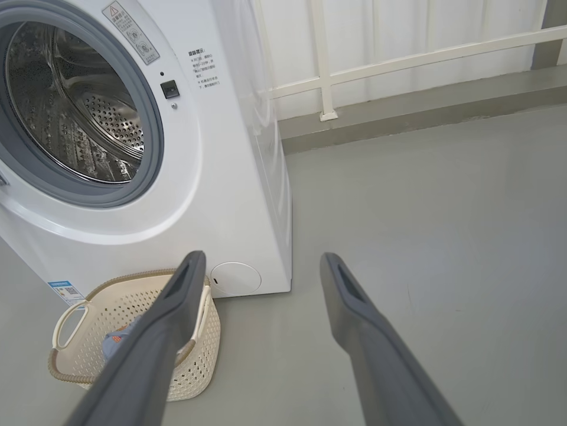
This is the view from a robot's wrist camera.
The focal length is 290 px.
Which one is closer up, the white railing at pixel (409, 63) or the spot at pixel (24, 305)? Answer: the spot at pixel (24, 305)
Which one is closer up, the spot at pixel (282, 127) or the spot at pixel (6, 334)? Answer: the spot at pixel (6, 334)
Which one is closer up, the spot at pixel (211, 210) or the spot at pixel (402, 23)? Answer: the spot at pixel (211, 210)
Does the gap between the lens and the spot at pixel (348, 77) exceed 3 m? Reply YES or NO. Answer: NO
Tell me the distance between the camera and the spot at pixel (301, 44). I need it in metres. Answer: 1.093 m
